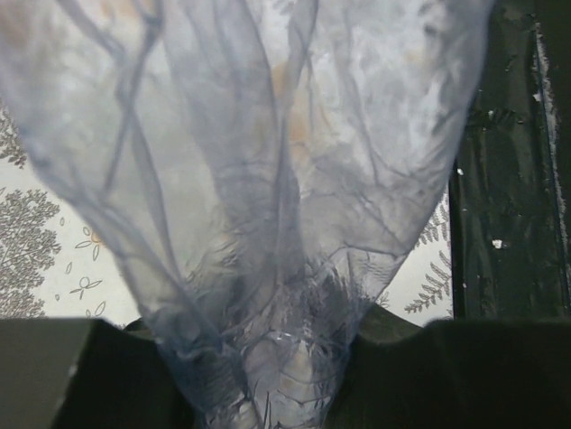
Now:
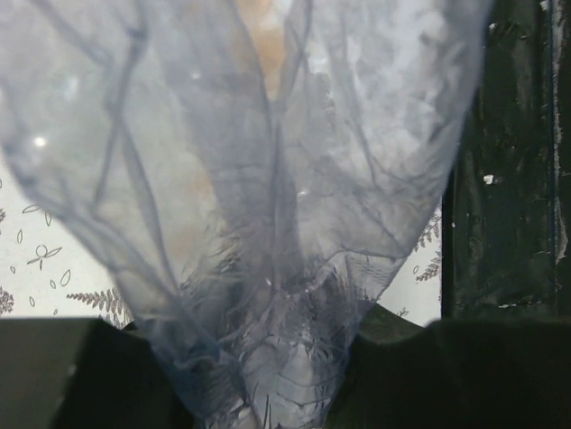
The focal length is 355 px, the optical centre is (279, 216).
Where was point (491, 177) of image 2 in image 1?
[499, 242]
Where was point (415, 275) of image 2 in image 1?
hidden
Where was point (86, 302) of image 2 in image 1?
hidden
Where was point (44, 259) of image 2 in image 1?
[85, 290]
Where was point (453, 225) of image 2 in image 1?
[464, 285]
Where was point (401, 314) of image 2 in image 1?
hidden
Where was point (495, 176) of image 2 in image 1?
[504, 241]
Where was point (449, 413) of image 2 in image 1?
on the gripper
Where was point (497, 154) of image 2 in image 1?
[504, 221]
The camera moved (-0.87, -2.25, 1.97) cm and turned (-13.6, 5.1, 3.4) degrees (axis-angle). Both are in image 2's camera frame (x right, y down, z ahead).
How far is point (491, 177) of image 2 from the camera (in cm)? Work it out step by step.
In image 1: (499, 242)
Lens distortion: small
Corrected for the turn = (499, 242) rotated by (13.6, -5.1, -3.4) degrees = (459, 146)
Disparity in x = 459 - 491 = -32 px
Pixels from centre = 459 - 279 = 180 px
Depth = (focal length * move right - pixels from centre * move ahead) / disparity = (355 * (-0.87) - 180 * 1.97) / (-32) = (-308.85 - 354.6) / (-32) = -663.45 / (-32) = 20.7 cm
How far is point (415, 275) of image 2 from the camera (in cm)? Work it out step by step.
In image 1: hidden, so can't triangulate
Depth by eye ≈ 20.9 cm
